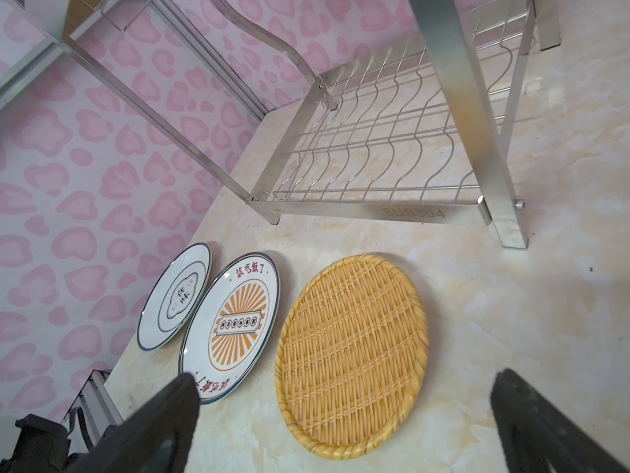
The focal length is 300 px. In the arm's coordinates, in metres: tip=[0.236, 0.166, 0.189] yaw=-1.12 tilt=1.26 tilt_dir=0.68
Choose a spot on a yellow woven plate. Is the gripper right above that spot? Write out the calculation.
Yellow woven plate: pixel (353, 342)
Going straight down, the gripper lands at: (493, 449)
Error right in the image ≈ -0.108 m
Error up in the image ≈ 0.089 m
Image right, in the arm's axes = (cos(yaw), sin(yaw)) = (cos(-1.12), sin(-1.12)) = (0.436, -0.900)
Image up, in the arm's axes = (-sin(yaw), cos(yaw)) = (0.900, 0.436)
Move = error right · image right + error up · image up = -0.108 · (0.436, -0.900) + 0.089 · (0.900, 0.436) = (0.033, 0.136) m
New position = tip + move = (0.236, 0.166) + (0.033, 0.136) = (0.269, 0.302) m
Distance to move = √(0.033² + 0.136²) = 0.140 m
Lined up (within 0.02 m)? 0.140 ≥ 0.02, so no
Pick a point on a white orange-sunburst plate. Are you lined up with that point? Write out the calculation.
White orange-sunburst plate: pixel (229, 327)
Going straight down, the gripper lands at: (493, 449)
Error right in the image ≈ -0.328 m
Error up in the image ≈ 0.154 m
Image right, in the arm's axes = (cos(yaw), sin(yaw)) = (cos(-1.12), sin(-1.12)) = (0.436, -0.900)
Image up, in the arm's axes = (-sin(yaw), cos(yaw)) = (0.900, 0.436)
Move = error right · image right + error up · image up = -0.328 · (0.436, -0.900) + 0.154 · (0.900, 0.436) = (-0.004, 0.362) m
New position = tip + move = (0.236, 0.166) + (-0.004, 0.362) = (0.232, 0.528) m
Distance to move = √((-0.004)² + 0.362²) = 0.362 m
Lined up (within 0.02 m)? 0.362 ≥ 0.02, so no
